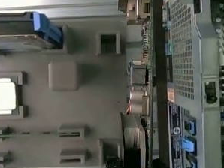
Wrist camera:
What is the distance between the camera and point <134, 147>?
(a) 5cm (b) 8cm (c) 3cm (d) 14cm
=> d
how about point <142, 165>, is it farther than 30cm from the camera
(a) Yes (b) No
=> b
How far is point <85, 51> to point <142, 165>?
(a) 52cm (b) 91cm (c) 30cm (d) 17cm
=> c
